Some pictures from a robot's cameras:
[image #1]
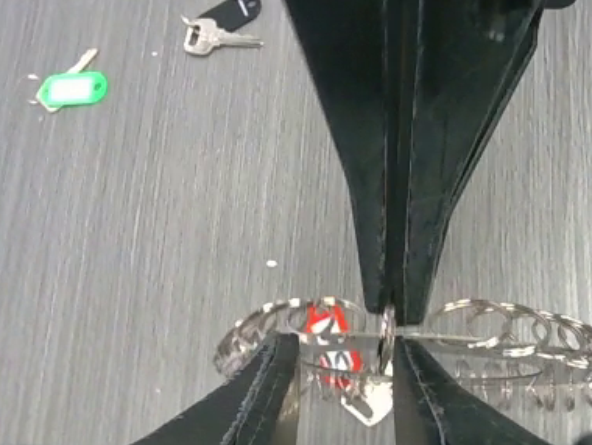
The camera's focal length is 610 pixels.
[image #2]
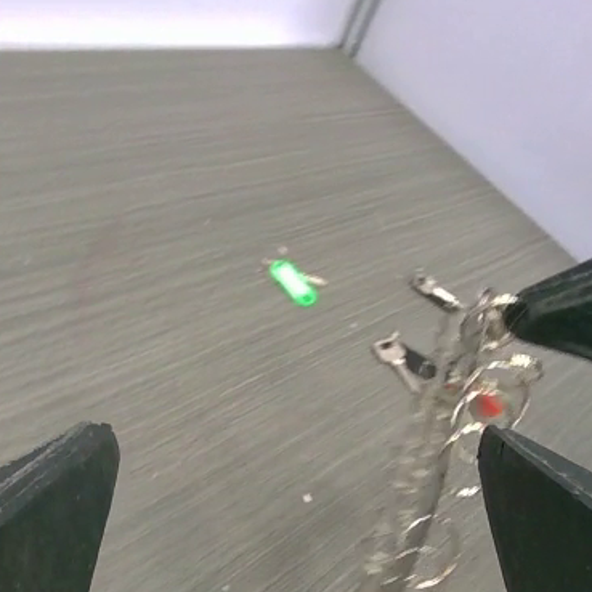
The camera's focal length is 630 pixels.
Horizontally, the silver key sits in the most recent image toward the right.
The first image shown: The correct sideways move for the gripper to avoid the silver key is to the right.
